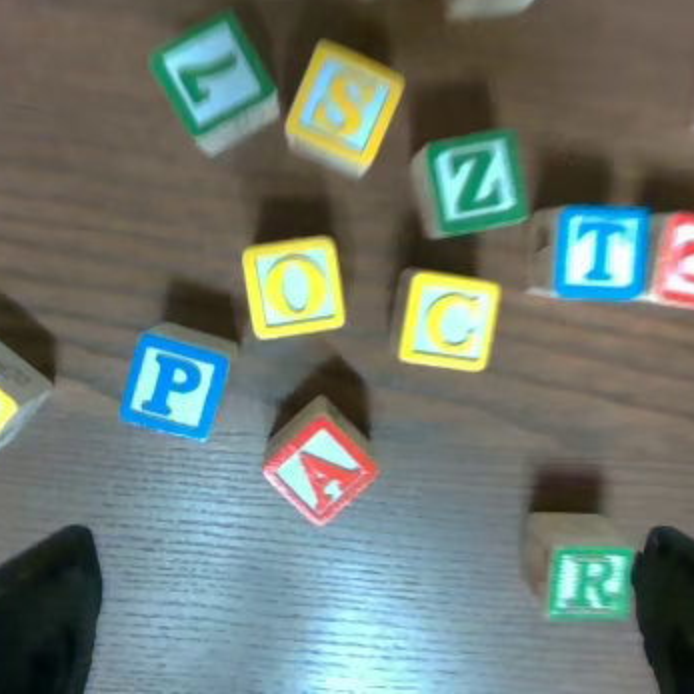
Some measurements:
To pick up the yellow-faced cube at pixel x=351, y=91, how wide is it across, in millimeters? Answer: 30 mm
